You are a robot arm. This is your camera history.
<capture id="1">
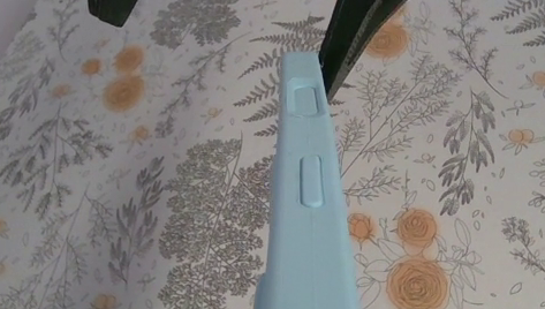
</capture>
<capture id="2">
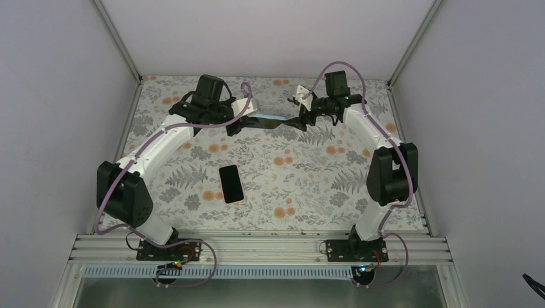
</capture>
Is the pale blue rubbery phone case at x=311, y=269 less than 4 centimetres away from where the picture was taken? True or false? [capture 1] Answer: false
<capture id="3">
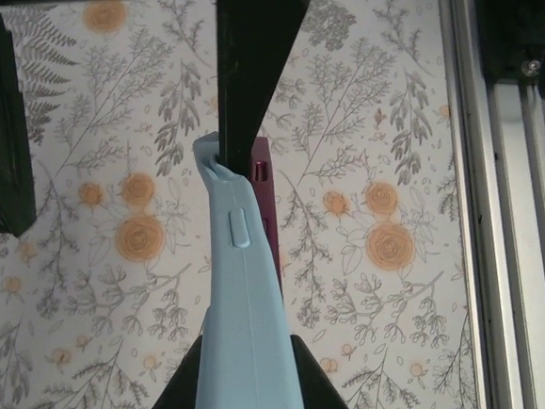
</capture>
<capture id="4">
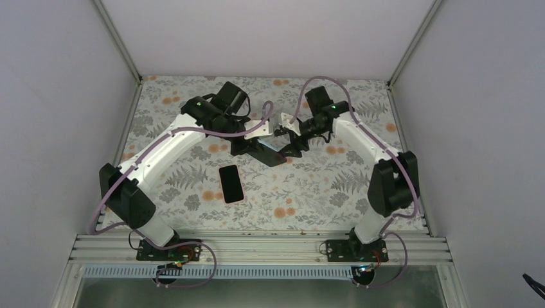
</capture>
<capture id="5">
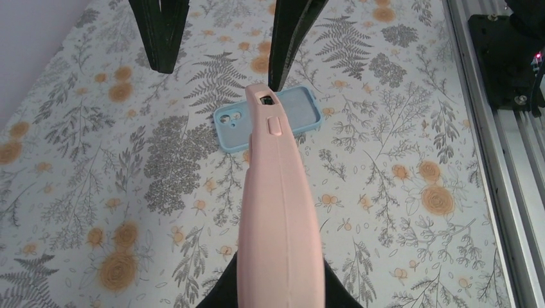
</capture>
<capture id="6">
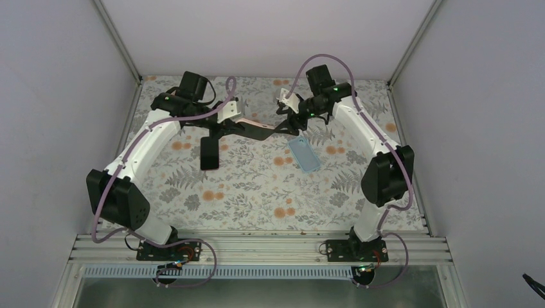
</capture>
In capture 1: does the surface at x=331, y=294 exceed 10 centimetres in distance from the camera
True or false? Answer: false
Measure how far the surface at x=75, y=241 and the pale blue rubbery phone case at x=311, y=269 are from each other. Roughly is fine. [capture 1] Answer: Just about 36 centimetres.
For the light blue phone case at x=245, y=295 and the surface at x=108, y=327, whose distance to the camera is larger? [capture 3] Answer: My answer is the surface at x=108, y=327.
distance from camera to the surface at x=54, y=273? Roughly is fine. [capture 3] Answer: Depth: 31 centimetres.
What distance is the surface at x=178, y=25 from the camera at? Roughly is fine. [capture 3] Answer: The camera is 37 centimetres from the surface at x=178, y=25.
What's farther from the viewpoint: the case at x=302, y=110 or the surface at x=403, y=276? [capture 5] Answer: The case at x=302, y=110 lies farther out.
